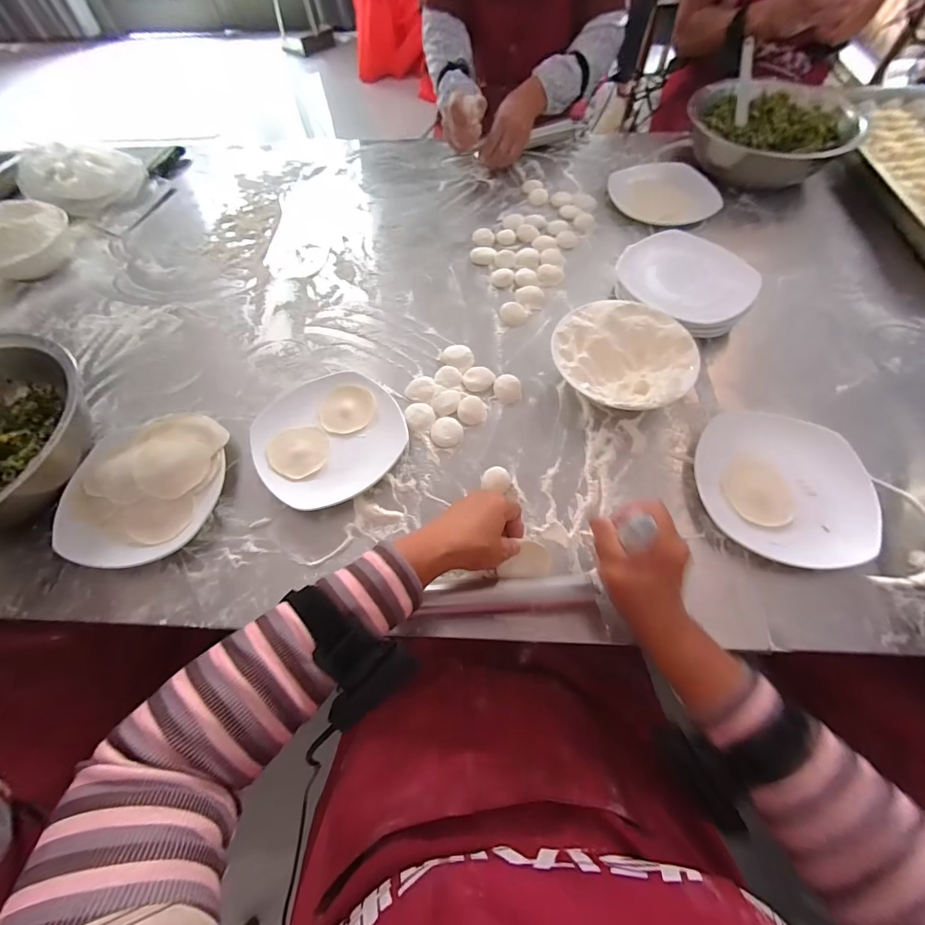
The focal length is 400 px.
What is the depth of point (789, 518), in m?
0.43
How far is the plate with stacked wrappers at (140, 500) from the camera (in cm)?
46.7
